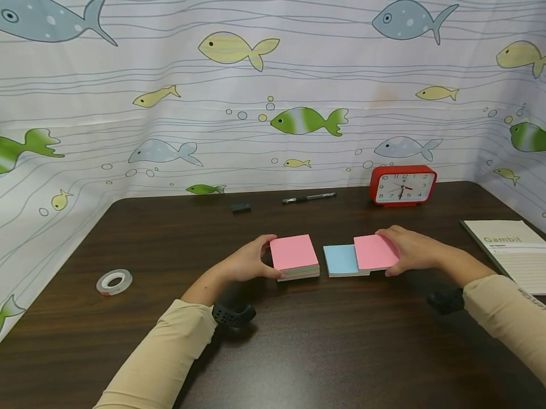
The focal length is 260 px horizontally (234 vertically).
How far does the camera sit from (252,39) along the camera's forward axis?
470mm

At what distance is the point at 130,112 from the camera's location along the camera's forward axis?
0.54 metres

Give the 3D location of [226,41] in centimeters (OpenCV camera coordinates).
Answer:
(-8.1, -32.4, 47.9)

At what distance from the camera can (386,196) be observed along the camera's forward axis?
0.64 metres

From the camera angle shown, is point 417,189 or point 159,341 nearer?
point 159,341

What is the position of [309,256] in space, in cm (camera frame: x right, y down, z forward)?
(6.7, 10.4, 47.0)

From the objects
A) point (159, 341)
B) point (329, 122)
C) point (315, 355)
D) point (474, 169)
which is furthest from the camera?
point (474, 169)

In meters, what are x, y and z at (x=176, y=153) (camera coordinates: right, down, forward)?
(-0.219, -0.130, 0.627)

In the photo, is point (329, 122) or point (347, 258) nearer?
point (347, 258)

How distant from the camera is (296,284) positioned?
0.47 metres

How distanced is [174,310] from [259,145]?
422 mm

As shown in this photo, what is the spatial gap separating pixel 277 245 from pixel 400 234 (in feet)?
0.71

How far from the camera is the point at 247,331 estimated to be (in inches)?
15.70

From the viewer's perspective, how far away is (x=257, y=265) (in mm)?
414

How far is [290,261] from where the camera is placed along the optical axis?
1.471 ft

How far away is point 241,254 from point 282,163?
1.074ft

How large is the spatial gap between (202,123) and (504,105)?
0.70 m

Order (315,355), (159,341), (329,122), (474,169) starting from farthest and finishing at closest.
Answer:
(474,169)
(329,122)
(315,355)
(159,341)

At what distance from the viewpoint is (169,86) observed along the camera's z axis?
21.01 inches

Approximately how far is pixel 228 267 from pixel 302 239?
159 mm

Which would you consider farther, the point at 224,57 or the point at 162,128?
the point at 162,128

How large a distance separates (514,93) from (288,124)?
1.710 feet

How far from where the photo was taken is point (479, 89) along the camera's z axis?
0.55 m
